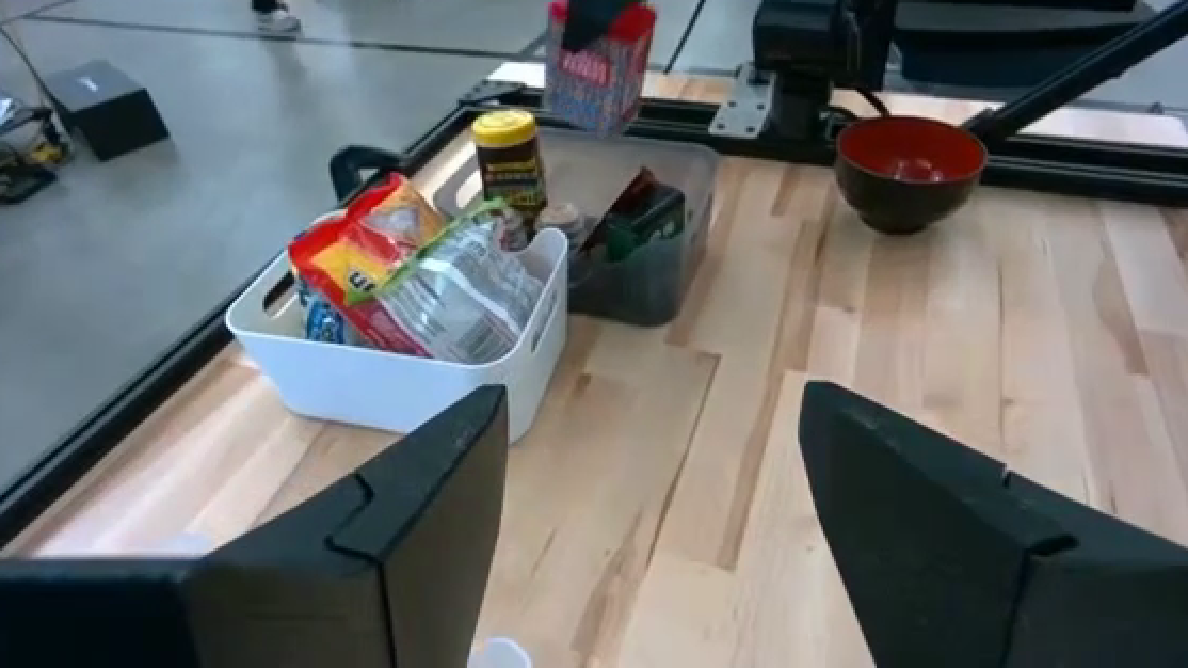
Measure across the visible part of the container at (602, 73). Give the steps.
True size ≈ 6.7 cm
Edges: (547, 61), (644, 72)
Apparent size = √((644 − 547)² + (72 − 61)²) = 98 px
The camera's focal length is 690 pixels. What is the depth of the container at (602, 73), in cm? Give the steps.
Depth = focal length × true size / apparent size = 690 × 6.7 / 98 = 47.2 cm
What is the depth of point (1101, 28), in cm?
95.9
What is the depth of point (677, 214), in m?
0.480
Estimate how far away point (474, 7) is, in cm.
414.0
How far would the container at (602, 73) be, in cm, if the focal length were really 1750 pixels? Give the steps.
Depth = focal length × true size / apparent size = 1750 × 6.7 / 98 = 119.6 cm
